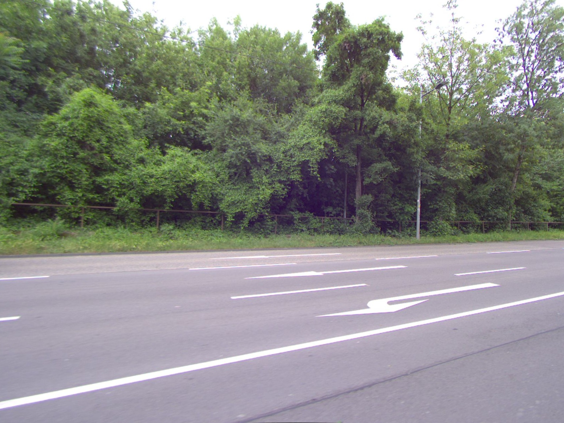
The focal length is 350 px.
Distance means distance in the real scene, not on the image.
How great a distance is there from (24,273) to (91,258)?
6.87ft

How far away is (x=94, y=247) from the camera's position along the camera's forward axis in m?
11.3

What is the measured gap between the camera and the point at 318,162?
17775 mm

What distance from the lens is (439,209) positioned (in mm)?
19678

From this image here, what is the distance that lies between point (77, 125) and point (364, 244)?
11.9 m

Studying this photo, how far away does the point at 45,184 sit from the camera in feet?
42.0

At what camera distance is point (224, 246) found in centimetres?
1286

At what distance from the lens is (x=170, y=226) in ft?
47.5

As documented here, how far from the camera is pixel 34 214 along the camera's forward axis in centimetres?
1272

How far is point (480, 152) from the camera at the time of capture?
21176mm

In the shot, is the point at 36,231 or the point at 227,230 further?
the point at 227,230

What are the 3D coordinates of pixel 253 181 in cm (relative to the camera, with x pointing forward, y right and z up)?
(1493, -118, 125)

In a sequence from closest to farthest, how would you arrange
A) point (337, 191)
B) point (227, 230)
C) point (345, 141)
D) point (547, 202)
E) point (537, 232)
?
point (227, 230) < point (345, 141) < point (337, 191) < point (537, 232) < point (547, 202)

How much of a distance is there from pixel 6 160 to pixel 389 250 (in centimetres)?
1363

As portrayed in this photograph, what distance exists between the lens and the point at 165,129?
1729cm

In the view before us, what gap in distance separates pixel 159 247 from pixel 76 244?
8.03 feet

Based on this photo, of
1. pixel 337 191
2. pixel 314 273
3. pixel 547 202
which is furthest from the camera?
pixel 547 202

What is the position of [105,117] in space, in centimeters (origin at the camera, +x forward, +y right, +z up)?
(1335, -662, 336)

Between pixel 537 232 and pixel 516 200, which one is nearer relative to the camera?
pixel 537 232

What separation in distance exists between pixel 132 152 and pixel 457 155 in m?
17.0

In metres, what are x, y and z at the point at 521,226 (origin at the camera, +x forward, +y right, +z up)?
(24.25, 17.26, -1.04)

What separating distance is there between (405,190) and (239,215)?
946cm

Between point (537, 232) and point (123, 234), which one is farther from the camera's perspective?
point (537, 232)
